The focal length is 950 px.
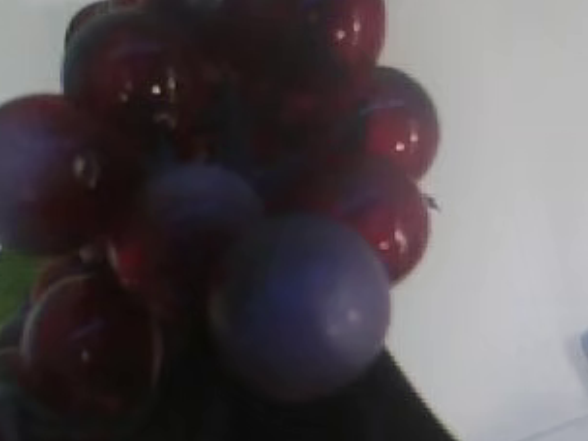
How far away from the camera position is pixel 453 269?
355mm

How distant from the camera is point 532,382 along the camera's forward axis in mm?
368

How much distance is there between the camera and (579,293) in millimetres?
373

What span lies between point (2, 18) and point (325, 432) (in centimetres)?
22.8

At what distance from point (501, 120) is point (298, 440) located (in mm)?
266

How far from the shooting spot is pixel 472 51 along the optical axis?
0.352 m

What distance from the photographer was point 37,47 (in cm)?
30.1

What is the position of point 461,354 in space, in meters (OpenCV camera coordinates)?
(0.061, 0.049, 0.357)

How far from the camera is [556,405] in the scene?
372mm

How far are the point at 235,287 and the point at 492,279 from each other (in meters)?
0.272

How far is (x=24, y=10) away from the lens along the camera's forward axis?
0.980ft

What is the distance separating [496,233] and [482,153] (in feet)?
0.099

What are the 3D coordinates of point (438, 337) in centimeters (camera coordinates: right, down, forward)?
(5.2, 4.2, 35.4)

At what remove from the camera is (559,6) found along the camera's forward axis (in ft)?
1.194

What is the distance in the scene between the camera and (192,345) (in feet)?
0.363

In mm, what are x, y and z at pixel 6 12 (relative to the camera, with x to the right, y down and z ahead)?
(-92, -66, 297)
